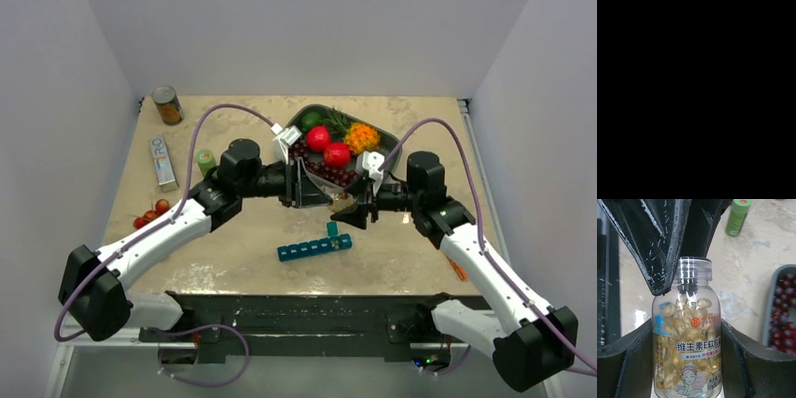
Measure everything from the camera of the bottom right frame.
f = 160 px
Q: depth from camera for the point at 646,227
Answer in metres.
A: Roughly 0.10 metres
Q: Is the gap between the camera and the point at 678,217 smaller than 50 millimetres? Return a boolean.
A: False
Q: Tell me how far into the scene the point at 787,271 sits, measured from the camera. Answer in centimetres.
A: Roughly 42 centimetres
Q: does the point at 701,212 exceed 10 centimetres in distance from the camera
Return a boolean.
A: True
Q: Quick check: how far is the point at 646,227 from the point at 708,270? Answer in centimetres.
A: Roughly 5 centimetres
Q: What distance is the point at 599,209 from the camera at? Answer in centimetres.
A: Roughly 54 centimetres
